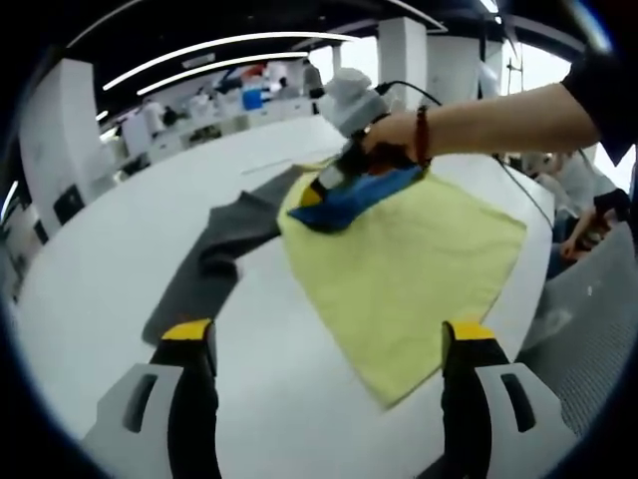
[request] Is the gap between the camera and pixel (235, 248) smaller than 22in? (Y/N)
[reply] Y
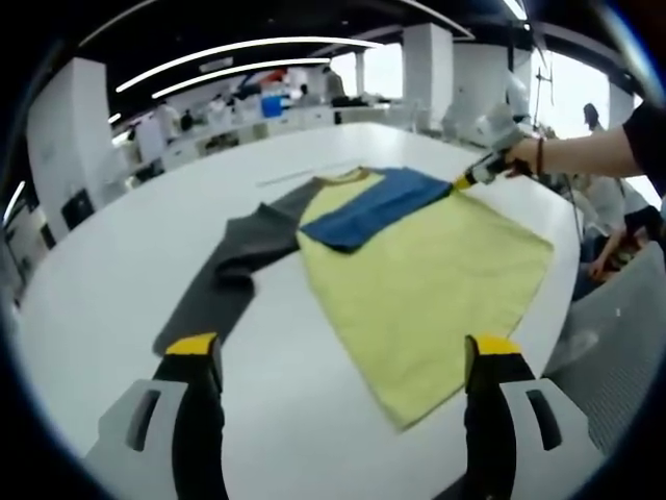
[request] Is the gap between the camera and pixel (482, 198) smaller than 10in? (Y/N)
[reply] N
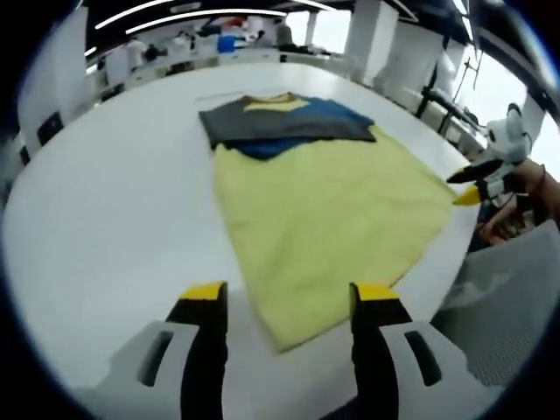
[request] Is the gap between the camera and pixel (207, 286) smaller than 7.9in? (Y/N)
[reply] Y
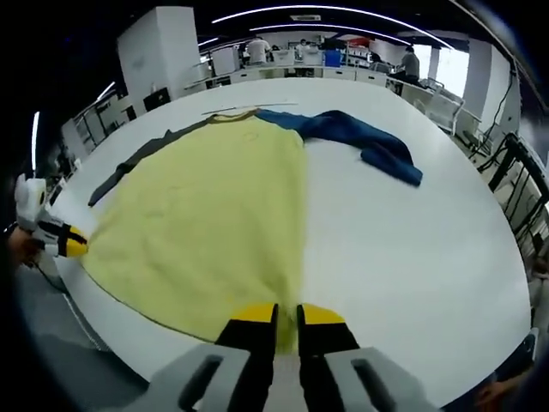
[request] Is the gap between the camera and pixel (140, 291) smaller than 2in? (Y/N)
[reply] N
